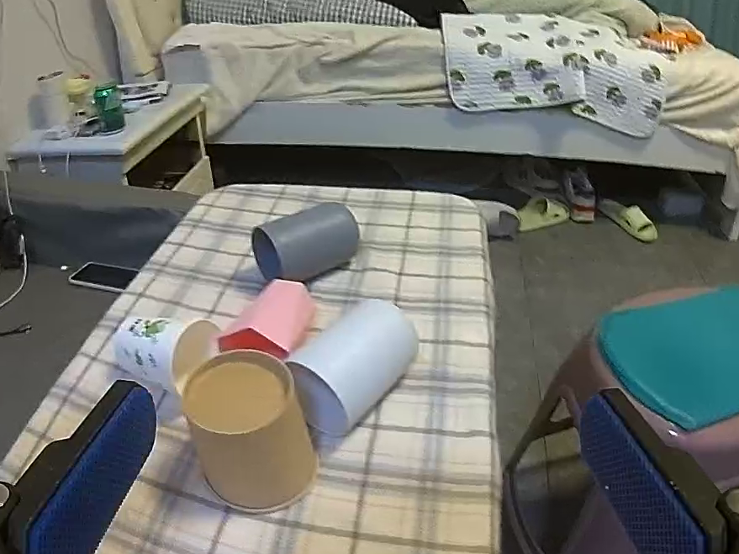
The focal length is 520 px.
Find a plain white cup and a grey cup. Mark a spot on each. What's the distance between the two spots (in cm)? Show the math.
Plain white cup: at (354, 364), depth ≈ 36.7 cm
Grey cup: at (308, 242), depth ≈ 52.4 cm
Difference across the image ≈ 10.1 cm
Depth difference = 52.4 - 36.7 = 15.7 cm
Straight-line distance = √(difference across the image² + depth difference²) = √(10.1² + 15.7²) = 18.7 cm
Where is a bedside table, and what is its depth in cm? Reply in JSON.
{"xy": [110, 145], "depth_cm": 103.7}
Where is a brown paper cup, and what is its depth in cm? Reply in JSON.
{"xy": [249, 435], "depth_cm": 28.6}
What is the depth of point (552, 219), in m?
1.611
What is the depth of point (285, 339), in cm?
40.2
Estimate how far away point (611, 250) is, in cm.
148.9
